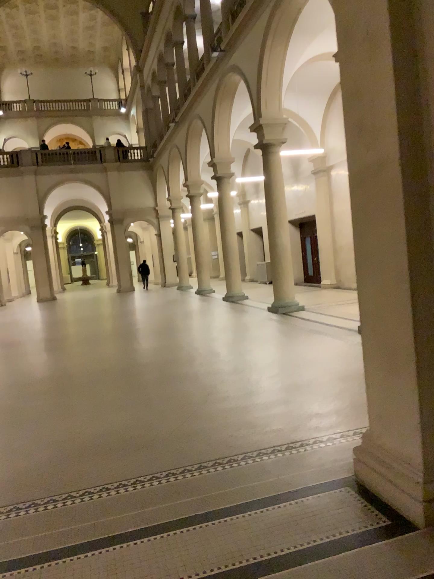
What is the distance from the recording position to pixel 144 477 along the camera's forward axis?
3637 mm

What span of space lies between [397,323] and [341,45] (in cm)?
183

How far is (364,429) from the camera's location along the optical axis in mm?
3658

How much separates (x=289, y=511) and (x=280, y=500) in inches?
5.7

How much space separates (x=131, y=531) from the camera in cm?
291

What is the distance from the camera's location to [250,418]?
460 centimetres

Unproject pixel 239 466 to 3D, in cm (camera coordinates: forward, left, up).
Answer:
(365, -18, -139)

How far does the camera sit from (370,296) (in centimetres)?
305

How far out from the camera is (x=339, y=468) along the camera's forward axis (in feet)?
11.2

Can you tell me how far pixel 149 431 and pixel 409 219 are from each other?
3.07m

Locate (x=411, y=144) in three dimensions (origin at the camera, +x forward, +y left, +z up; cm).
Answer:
(266, -108, 77)

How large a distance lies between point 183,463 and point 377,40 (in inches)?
126

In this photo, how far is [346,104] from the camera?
10.1ft

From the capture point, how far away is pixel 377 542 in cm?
258

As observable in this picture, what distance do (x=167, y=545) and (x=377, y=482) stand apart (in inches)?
52.9

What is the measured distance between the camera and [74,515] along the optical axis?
10.4ft

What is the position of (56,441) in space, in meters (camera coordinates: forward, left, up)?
(4.50, 1.49, -1.48)

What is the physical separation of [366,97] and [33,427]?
4.26 meters
